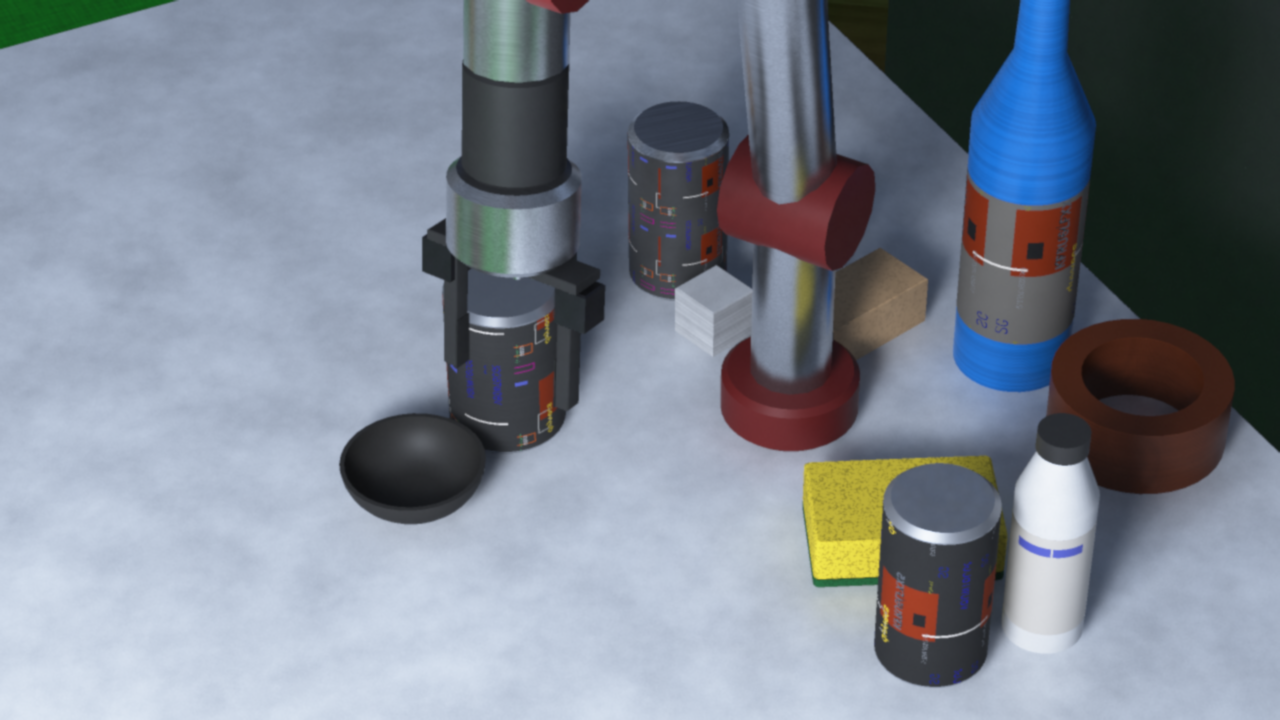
The depth of the can seen at column 507, row 365 is 1.83 m.
The front-to-back separation from the point at column 1056, row 383 back to the point at column 589, row 118 is 0.30 m.
The segment joining the bottle seen at column 1052, row 539 and the can seen at column 507, row 365 has a length of 0.36 m.
Comparing the point at column 1010, row 161 with the point at column 106, row 13, the nearer to the camera is the point at column 1010, row 161.
In terms of distance to the camera, between the point at column 843, row 138 and the bottle seen at column 1052, row 539 the larger belongs to the point at column 843, row 138.
The camera is separated from the point at column 567, row 447 by 1.89 m.
The camera is separated from the point at column 1061, row 436 by 1.66 m.
